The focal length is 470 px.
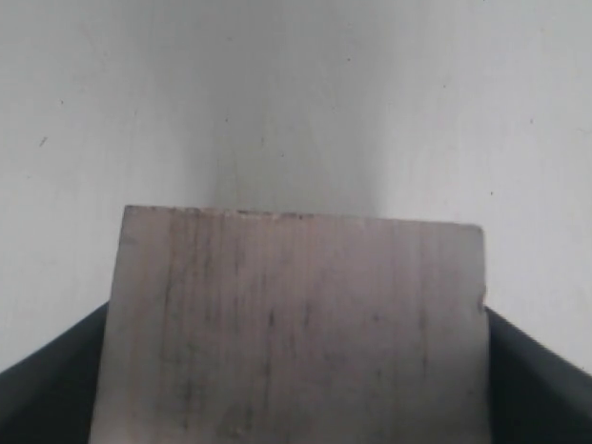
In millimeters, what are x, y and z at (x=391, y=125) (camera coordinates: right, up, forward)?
(43, 43, 209)

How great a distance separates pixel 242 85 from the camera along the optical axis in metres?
0.197

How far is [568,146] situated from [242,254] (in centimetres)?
19.4

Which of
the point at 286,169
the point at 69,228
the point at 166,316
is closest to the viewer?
the point at 166,316

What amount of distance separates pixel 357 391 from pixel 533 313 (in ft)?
0.460

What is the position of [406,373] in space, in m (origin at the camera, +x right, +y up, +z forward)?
(0.023, -0.031, 0.100)

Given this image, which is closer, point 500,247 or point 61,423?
point 61,423

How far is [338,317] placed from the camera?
102 millimetres

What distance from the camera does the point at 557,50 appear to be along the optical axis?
23.8 centimetres

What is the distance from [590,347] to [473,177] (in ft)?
0.292

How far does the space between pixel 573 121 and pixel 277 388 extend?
210 mm

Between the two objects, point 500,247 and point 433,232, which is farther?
point 500,247

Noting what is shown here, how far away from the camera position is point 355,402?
0.099 m

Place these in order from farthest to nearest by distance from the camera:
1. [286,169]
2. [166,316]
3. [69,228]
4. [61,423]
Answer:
1. [286,169]
2. [69,228]
3. [166,316]
4. [61,423]

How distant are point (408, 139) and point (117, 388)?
6.26 inches

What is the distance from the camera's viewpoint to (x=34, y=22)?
18.2cm

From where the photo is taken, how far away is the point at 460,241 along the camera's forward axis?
0.349ft

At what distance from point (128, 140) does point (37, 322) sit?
0.073 metres

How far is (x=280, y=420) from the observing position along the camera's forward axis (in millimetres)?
98

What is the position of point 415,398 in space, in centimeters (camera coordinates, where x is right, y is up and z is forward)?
(2.5, -3.6, 10.0)

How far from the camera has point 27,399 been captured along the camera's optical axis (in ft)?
0.240

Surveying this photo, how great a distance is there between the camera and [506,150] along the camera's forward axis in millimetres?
220
